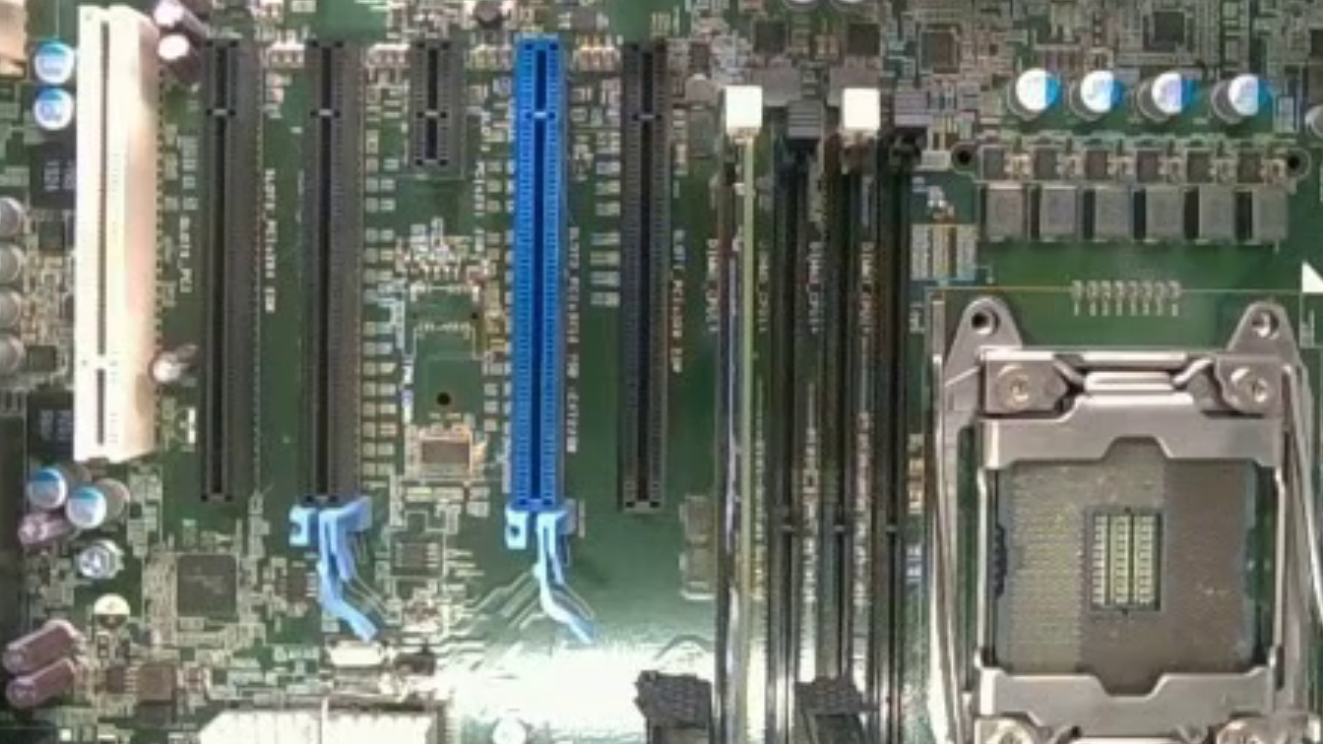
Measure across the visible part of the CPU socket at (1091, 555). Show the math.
Real span ≈ 7.7 cm
Endpoints: (932, 552), (1322, 560)
Span in the image = √((1322 - 932)² + (560 - 552)²) = 390 px
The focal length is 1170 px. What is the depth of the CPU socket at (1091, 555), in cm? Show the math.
Distance = focal length × real span / span in the image = 1170 × 7.7 / 390 = 23.1 cm
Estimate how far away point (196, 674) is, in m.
0.233
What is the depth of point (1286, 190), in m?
0.227
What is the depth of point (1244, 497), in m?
0.230
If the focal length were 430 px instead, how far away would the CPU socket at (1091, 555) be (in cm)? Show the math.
Distance = focal length × real span / span in the image = 430 × 7.7 / 390 = 8.5 cm
